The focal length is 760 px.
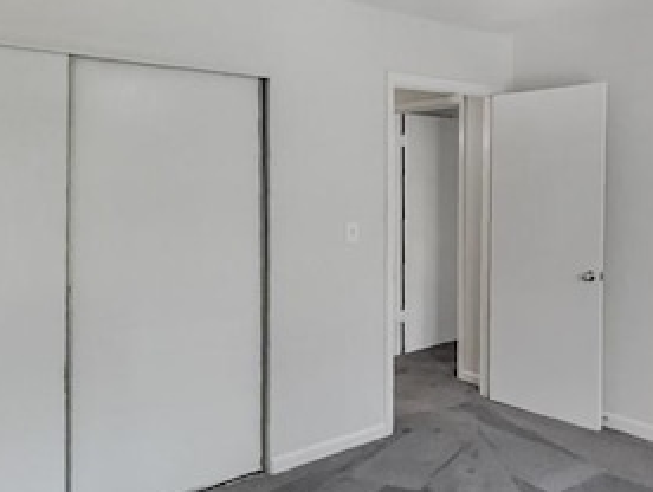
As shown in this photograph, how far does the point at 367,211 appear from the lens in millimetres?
4178

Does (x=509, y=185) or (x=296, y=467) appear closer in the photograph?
(x=296, y=467)

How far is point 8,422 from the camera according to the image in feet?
10.1

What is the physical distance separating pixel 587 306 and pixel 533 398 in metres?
0.74

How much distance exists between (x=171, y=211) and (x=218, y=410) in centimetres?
93

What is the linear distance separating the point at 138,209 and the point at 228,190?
430mm

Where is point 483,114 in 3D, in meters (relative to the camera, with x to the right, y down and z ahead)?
(1.01, -0.82, 4.91)

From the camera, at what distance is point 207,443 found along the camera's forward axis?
361cm

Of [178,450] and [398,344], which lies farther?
[398,344]

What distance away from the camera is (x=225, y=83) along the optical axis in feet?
12.2

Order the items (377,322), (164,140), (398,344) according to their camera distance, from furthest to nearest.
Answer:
(398,344), (377,322), (164,140)

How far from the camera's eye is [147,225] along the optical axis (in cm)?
346

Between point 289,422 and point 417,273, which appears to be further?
point 417,273

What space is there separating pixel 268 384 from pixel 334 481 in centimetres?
58

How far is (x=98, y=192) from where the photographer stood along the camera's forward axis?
3.34 m

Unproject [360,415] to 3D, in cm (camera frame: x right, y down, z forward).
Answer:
(19, 93, 415)

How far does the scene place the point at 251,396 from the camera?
377 cm

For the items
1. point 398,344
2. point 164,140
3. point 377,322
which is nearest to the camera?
point 164,140

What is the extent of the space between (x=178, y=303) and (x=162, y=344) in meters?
0.19

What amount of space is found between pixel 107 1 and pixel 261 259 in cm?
121

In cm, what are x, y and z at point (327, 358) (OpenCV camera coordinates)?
(2, 60, 402)

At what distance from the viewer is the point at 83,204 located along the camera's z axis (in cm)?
330

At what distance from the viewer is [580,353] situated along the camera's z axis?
4.19 meters
